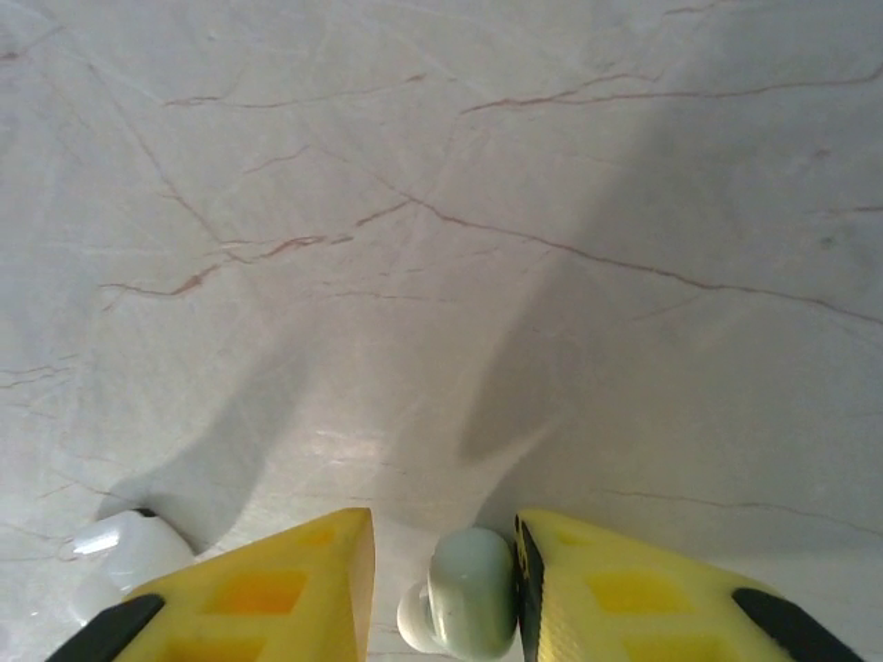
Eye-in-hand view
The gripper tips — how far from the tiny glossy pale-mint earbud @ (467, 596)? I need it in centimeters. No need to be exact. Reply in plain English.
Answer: The separation between the fingertips and the tiny glossy pale-mint earbud @ (467, 596) measures 1 centimeter.
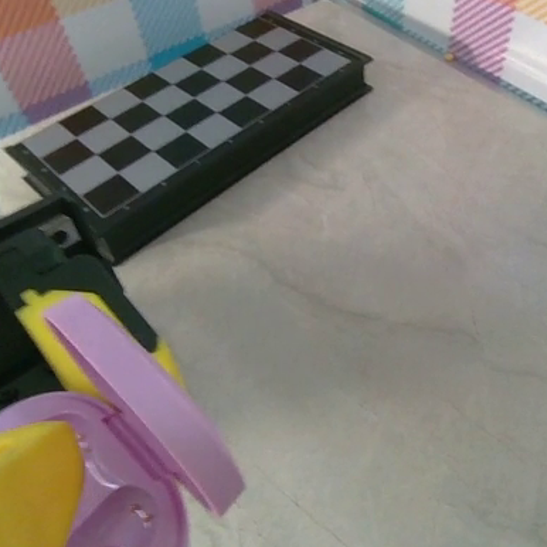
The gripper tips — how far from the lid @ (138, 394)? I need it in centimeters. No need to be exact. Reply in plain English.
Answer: The separation between the fingertips and the lid @ (138, 394) measures 4 centimeters.
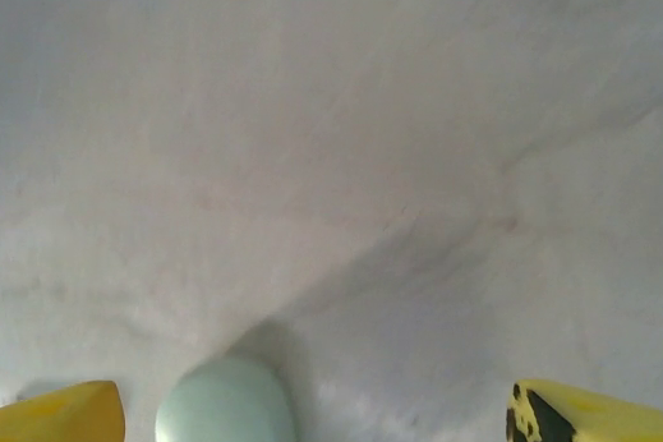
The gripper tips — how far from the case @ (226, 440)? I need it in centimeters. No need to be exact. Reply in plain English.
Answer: The separation between the fingertips and the case @ (226, 440) measures 7 centimeters.
